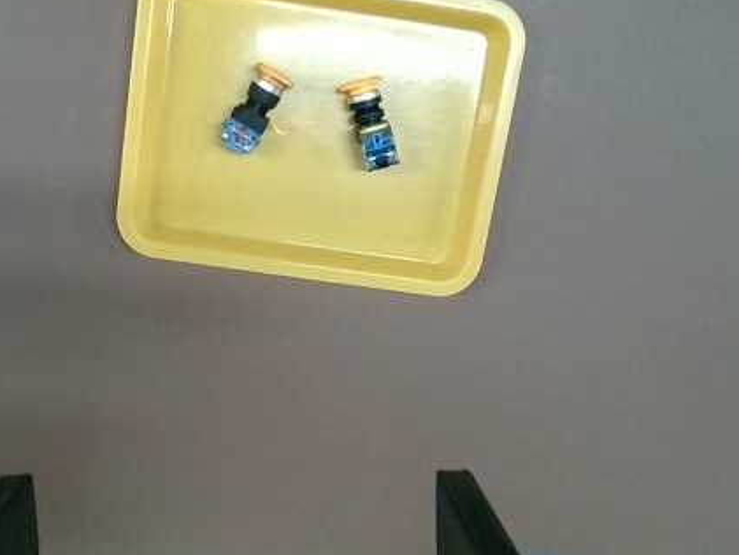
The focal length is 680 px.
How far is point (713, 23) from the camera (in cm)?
60.1
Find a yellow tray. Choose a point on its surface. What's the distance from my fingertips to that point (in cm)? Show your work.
Where the fingertips would meet: at (236, 483), depth ≈ 16.4 cm
Yellow tray: at (315, 223), depth ≈ 63.9 cm
Forward = object depth - fingertip depth = 63.9 - 16.4 = 47.5 cm
Right of the fingertips ≈ 4.2 cm
Down from the fingertips ≈ -7.1 cm
Straight-line distance = √(forward² + right² + down²) = √(47.5² + 4.2² + (-7.1)²) = 48.2 cm
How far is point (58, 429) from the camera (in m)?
0.675
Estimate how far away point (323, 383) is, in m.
0.664
